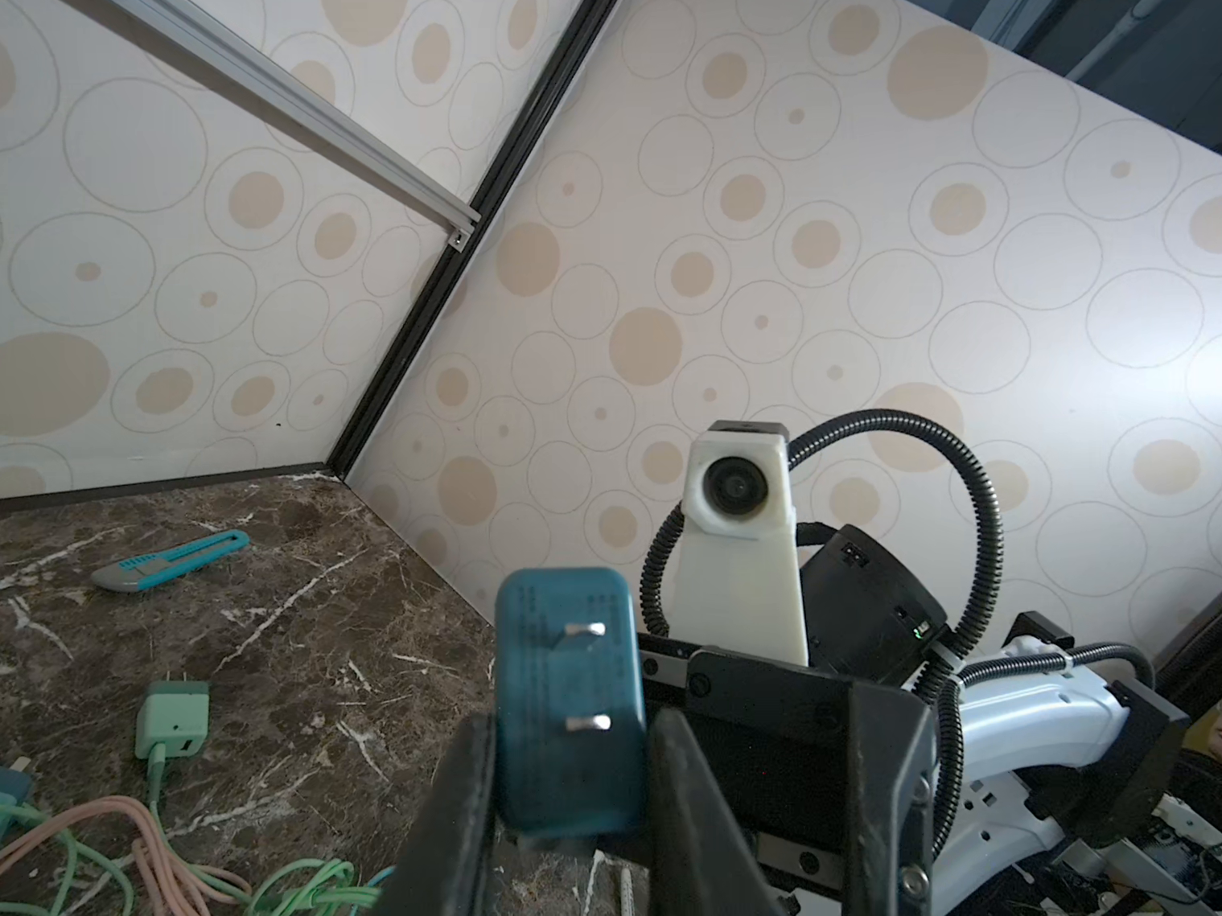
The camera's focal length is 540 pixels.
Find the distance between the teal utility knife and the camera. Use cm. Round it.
The depth is 49 cm.
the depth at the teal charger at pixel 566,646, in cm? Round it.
Its depth is about 10 cm.
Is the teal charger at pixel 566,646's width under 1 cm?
No.
